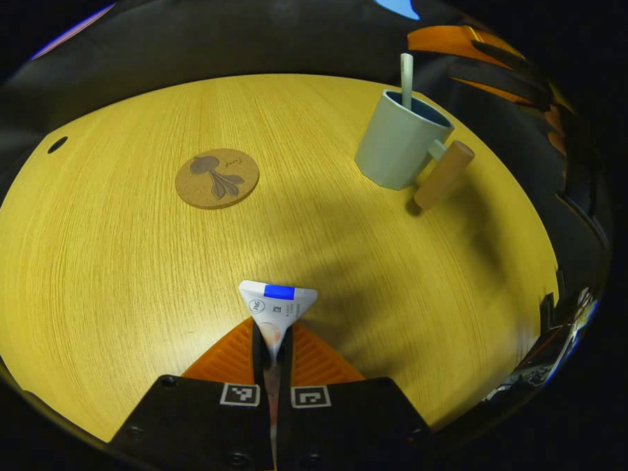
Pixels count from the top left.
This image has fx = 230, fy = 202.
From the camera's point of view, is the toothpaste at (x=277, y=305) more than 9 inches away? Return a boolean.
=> false
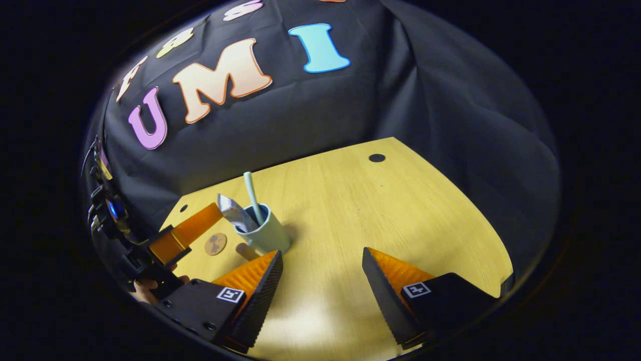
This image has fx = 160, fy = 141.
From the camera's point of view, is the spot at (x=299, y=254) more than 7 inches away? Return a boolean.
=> true
